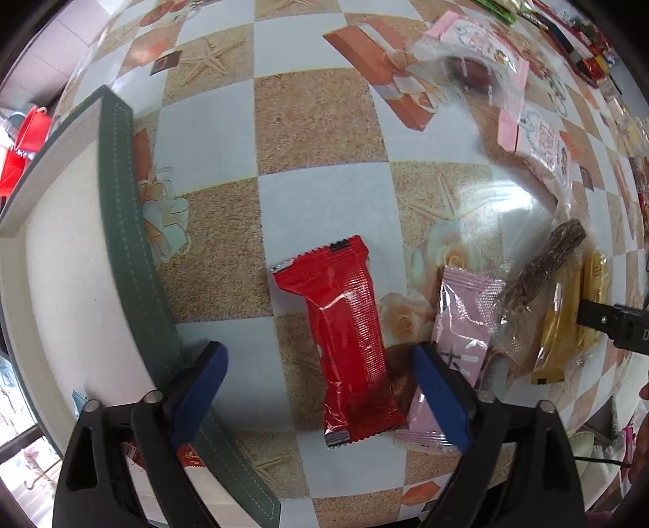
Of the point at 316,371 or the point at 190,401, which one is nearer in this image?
the point at 190,401

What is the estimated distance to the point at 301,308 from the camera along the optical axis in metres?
0.11

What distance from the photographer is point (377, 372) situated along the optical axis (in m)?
0.10

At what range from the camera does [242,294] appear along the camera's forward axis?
0.366ft

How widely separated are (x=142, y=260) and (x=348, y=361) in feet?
0.35

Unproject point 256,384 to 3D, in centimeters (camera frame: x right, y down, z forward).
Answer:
(-3.2, 5.4, 11.4)

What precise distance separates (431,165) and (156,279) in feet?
0.49

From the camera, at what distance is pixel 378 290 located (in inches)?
4.38

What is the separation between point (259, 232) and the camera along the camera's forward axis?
0.361 ft

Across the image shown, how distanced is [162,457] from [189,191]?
11.5 cm

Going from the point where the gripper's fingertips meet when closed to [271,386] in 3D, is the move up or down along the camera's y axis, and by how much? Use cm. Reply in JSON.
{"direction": "down", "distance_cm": 2.0}

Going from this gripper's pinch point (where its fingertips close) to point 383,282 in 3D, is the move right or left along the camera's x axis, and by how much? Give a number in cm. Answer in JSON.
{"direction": "right", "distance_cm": 2.9}

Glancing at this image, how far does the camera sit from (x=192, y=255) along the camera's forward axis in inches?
4.36

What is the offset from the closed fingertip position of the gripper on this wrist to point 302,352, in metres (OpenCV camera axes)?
(-0.008, 0.001, -0.017)

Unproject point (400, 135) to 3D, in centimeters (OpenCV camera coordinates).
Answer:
(4.1, -7.1, 10.7)

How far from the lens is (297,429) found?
0.12m

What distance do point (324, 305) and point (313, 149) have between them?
73 mm

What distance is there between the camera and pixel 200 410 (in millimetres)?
78

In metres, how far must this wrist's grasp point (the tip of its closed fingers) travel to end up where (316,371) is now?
0.02

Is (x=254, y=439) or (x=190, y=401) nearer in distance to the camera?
(x=190, y=401)

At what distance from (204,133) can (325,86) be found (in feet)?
0.23

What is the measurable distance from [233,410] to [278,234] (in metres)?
0.10

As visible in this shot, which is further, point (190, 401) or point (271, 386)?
point (271, 386)

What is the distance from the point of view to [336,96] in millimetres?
106

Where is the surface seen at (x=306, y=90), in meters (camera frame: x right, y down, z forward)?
(-0.007, -0.099, 0.106)
